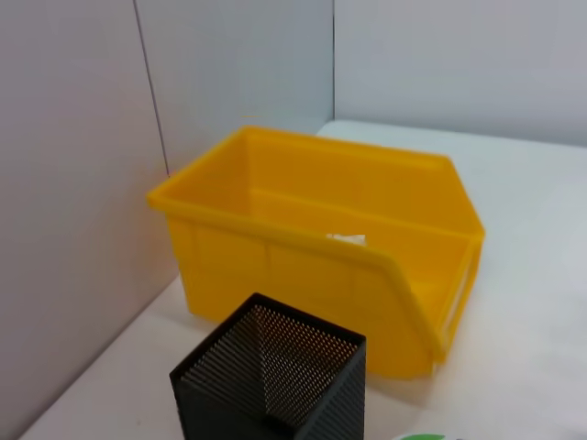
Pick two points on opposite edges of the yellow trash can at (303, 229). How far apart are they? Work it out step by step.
Physical size: about 25.2 cm
Endpoints: (163, 183), (472, 285)
Size in pixels = sqrt((472 - 163)^2 + (285 - 183)^2) = 325 px
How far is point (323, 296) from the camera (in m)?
0.382
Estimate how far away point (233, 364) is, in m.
0.319
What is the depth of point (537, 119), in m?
0.757
